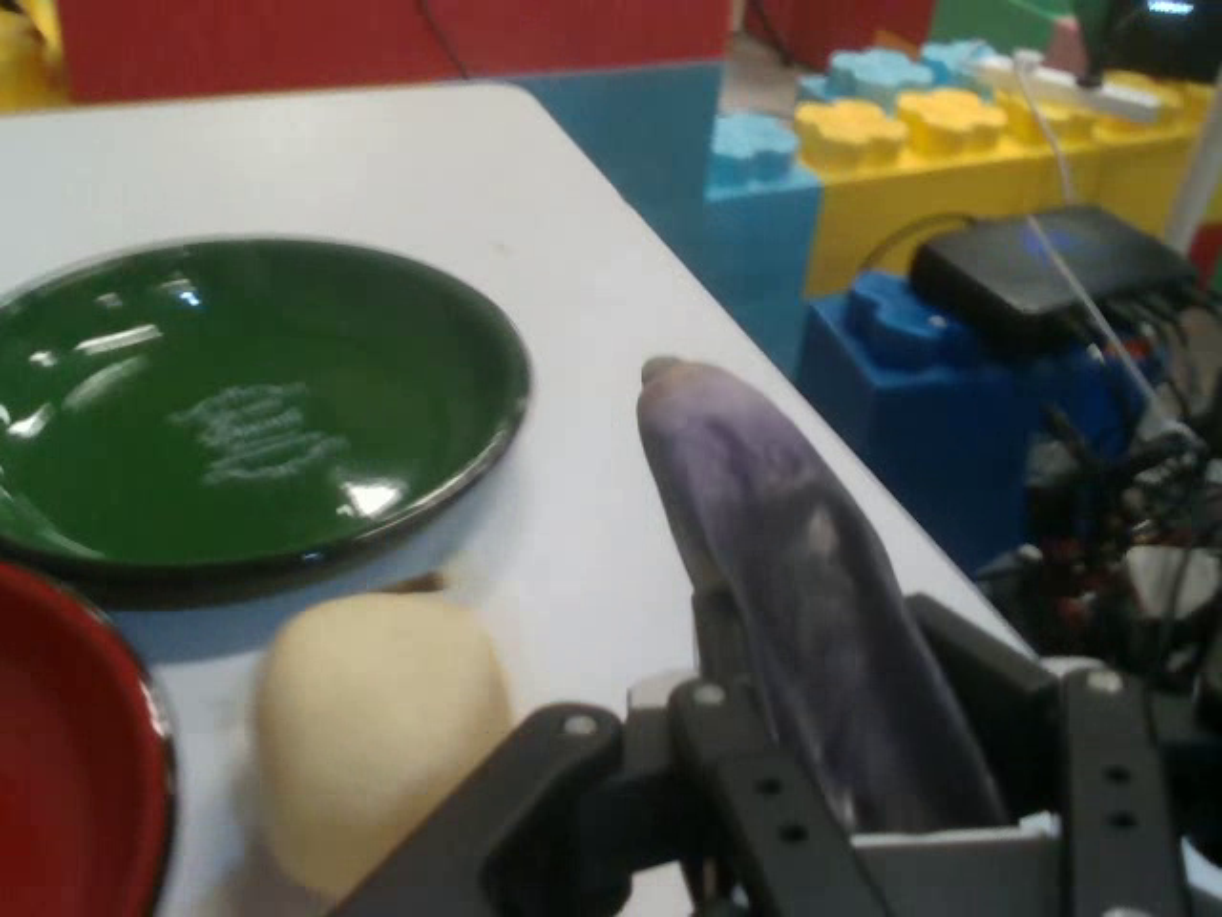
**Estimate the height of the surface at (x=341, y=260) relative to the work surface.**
about 2.9 centimeters

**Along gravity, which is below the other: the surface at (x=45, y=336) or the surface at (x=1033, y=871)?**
the surface at (x=45, y=336)

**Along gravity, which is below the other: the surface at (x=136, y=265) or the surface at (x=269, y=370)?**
the surface at (x=269, y=370)

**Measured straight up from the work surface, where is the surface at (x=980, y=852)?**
about 19.0 centimeters

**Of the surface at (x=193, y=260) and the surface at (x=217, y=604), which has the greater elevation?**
the surface at (x=193, y=260)

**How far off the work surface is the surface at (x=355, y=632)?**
about 6.4 centimeters

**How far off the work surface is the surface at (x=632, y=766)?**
about 17.4 centimeters

